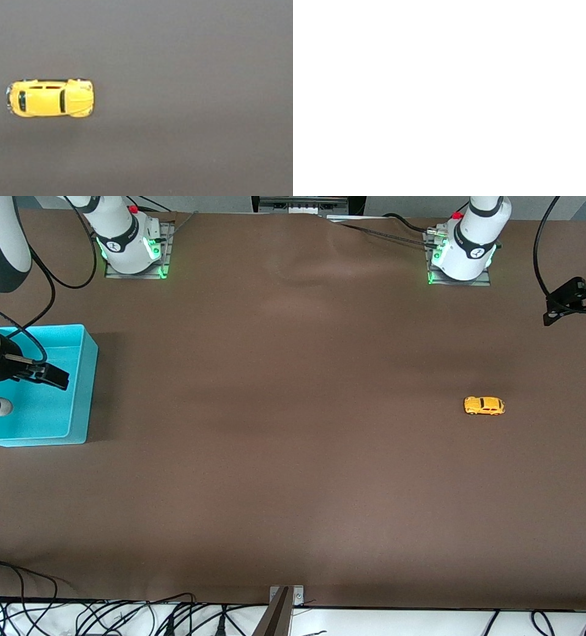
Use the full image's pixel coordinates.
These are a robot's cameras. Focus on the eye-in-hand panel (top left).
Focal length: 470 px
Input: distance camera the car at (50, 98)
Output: Roughly 58.3 cm
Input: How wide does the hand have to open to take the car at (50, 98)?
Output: Roughly 4.4 cm
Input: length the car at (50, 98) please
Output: Roughly 10.8 cm
